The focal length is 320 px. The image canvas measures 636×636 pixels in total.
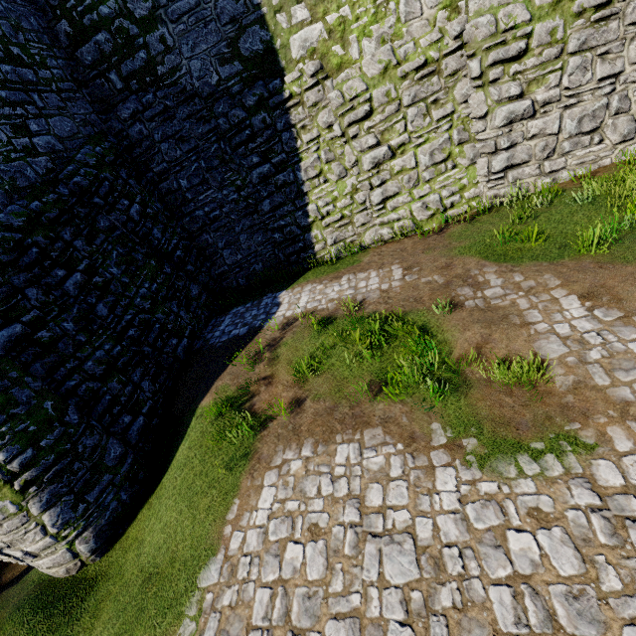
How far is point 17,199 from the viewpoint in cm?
730

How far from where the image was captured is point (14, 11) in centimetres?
841

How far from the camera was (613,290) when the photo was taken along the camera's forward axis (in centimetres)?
544

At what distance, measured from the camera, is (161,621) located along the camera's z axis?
4.34 metres

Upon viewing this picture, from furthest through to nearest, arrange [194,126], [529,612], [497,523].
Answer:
[194,126] > [497,523] > [529,612]

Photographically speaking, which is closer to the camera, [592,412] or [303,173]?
[592,412]

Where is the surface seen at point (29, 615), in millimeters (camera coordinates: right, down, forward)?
(-4755, 4903, 5238)

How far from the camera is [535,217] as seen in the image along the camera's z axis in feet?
26.9

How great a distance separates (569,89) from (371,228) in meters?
6.23

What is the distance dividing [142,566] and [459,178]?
39.2 feet

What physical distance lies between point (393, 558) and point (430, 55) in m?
11.3

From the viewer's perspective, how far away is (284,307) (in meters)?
9.50

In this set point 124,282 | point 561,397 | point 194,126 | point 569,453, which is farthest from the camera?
point 194,126

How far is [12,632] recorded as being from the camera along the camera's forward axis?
507 centimetres

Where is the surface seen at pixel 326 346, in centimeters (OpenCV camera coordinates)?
(20, 66, 739)

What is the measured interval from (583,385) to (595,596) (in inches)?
101

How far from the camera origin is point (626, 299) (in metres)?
5.22

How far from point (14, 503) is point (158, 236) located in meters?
7.35

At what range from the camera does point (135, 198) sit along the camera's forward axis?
9836mm

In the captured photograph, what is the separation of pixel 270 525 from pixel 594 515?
4030 millimetres

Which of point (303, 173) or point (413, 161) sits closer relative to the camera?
point (413, 161)

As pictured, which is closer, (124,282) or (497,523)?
(497,523)

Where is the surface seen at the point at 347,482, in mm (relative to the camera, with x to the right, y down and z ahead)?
(443, 2487, 4809)
